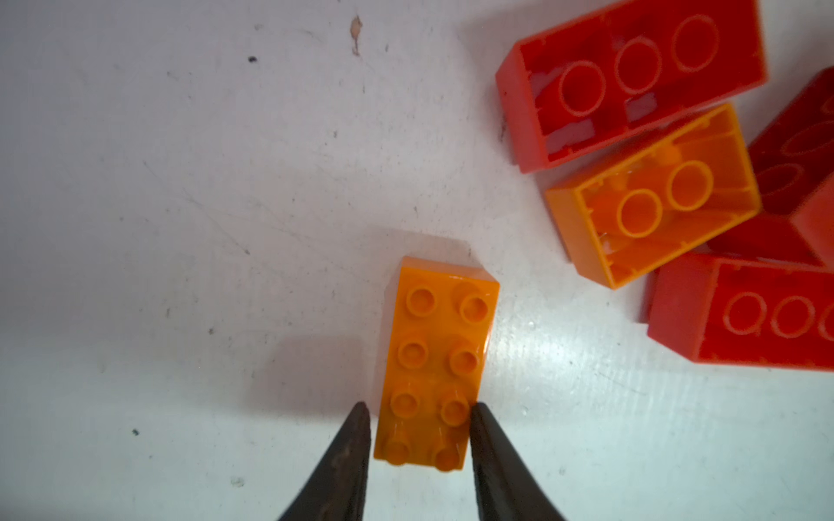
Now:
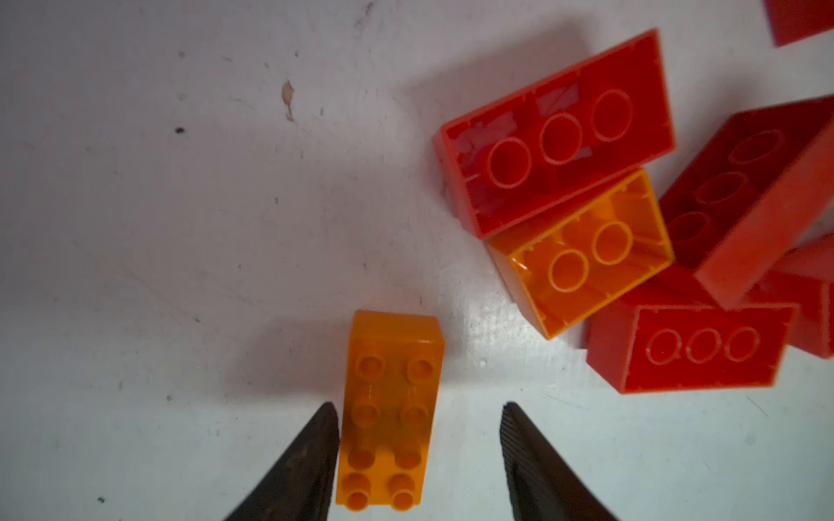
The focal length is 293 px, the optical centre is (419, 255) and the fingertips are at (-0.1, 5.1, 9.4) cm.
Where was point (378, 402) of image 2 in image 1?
[427, 342]
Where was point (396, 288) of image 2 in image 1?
[446, 236]
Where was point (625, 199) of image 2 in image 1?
[706, 139]
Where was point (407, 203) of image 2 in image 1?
[463, 145]
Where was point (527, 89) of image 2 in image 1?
[605, 9]
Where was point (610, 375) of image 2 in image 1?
[679, 344]
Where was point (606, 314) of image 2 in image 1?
[675, 274]
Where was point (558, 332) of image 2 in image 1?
[625, 281]
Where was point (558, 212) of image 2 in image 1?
[631, 145]
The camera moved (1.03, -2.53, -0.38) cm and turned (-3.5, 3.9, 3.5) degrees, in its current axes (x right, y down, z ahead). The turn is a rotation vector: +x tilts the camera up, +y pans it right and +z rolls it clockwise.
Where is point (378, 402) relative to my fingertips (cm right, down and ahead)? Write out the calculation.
Match in image 1: (427, 342)
Lens distortion: small
With the camera's turn undone = (427, 342) rotated by (3.5, -3.9, -3.5) degrees = (412, 323)
Disparity in y = 323 - 402 = -79 px
Pixels from centre = 323 - 255 = 68 px
Depth = (focal length * move down - pixels from centre * move ahead) / disparity = (293 * (-2.53) - 68 * (-0.38)) / (-79) = (-741.29 - (-25.84)) / (-79) = -715.45 / (-79) = 9.1 cm
Right of the camera: about -1.3 cm
Down from the camera: about 4.3 cm
Offset = (right, down, depth) - fingertips = (-1.3, 4.3, 9.1) - (-0.1, 5.1, 9.4) = (-1.2, -0.8, -0.3) cm
Between the fingers? yes
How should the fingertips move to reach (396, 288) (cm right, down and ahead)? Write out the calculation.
Match in image 1: (446, 236)
Lens distortion: small
With the camera's turn undone = (446, 236) rotated by (3.5, -3.9, -3.5) degrees = (424, 217)
Disparity in y = 217 - 288 = -71 px
Pixels from centre = 217 - 255 = -38 px
Depth = (focal length * move down - pixels from centre * move ahead) / disparity = (293 * (-2.53) - (-38) * (-0.38)) / (-71) = (-741.29 - 14.44) / (-71) = -755.73 / (-71) = 10.6 cm
Right of the camera = (x - centre x) * depth / focal length = (396 - 419) * 10.6 / 293 = -0.8 cm
Down from the camera = (y - centre y) * depth / focal length = (288 - 255) * 10.6 / 293 = 1.2 cm
Offset = (right, down, depth) - fingertips = (-0.8, 1.2, 10.6) - (-0.1, 5.1, 9.4) = (-0.7, -3.9, 1.2) cm
Between the fingers? no
